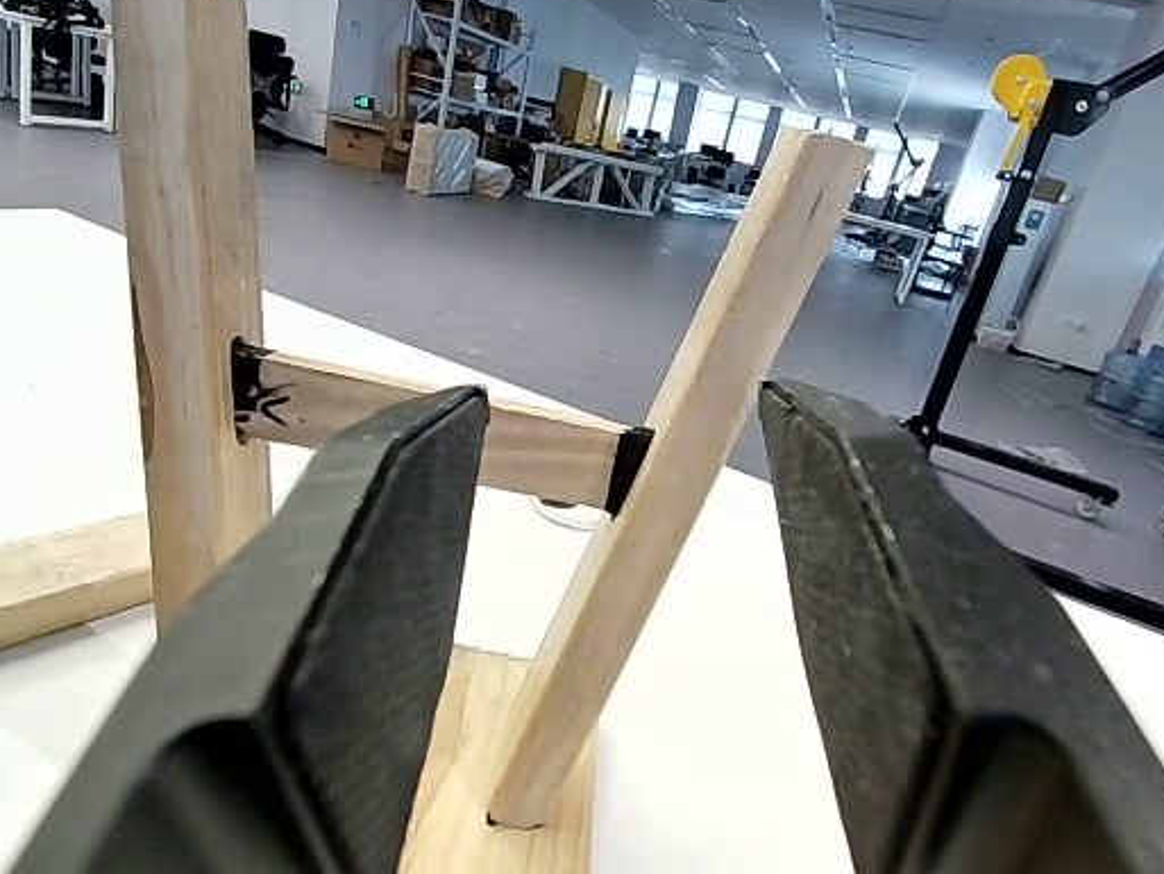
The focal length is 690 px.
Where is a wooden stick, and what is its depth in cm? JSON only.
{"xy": [779, 244], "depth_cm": 17.4}
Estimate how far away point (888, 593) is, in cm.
6.0
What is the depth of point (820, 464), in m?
0.08
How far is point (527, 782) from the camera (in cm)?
19.9
